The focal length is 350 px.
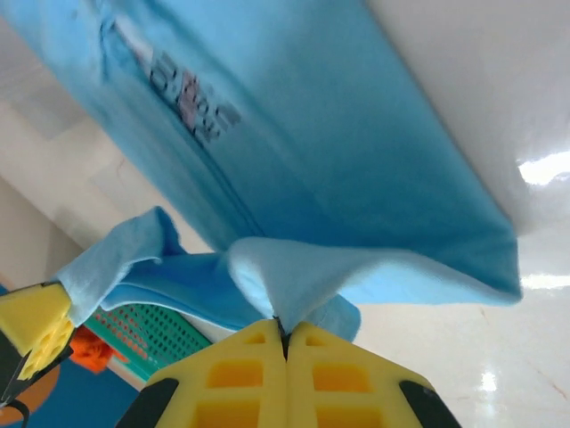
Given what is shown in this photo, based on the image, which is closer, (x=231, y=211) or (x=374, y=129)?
(x=374, y=129)

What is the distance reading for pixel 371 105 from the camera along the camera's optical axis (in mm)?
151

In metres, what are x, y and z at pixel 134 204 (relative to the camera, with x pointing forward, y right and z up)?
(0.378, -0.162, 0.010)

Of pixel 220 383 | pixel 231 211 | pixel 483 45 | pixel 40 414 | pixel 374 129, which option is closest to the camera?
pixel 220 383

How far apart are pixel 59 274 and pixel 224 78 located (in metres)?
0.162

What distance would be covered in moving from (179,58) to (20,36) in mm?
166

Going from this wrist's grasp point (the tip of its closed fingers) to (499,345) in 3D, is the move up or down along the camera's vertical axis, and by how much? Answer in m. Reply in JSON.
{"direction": "down", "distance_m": 0.049}

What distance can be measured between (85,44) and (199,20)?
0.103 m

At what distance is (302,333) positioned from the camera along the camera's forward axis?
8.2 centimetres

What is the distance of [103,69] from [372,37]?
0.604 feet

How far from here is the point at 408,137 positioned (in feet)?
0.497

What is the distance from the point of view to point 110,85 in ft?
0.784

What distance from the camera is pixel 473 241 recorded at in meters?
0.164

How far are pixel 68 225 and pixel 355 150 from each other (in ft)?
1.993

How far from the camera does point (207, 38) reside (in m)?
0.174

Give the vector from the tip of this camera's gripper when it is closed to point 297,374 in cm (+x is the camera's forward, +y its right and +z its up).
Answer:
(-3.0, 0.1, 0.4)

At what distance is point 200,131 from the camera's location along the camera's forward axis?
227 millimetres

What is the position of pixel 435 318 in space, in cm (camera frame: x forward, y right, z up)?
(23.4, 10.3, -7.0)

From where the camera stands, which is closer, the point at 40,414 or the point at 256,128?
the point at 256,128

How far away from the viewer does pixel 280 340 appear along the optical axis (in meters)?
0.078

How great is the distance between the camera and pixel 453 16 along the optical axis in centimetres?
11.5

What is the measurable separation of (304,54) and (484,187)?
9.7cm

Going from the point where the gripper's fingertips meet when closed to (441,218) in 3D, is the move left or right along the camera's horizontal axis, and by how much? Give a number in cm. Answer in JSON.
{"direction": "right", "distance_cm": 7.4}

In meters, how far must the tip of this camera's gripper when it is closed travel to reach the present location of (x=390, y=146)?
0.103

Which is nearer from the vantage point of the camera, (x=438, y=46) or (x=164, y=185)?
(x=438, y=46)

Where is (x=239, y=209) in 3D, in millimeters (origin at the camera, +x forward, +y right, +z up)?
(259, -33, 4)

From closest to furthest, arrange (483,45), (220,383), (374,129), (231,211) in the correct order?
(220,383), (483,45), (374,129), (231,211)
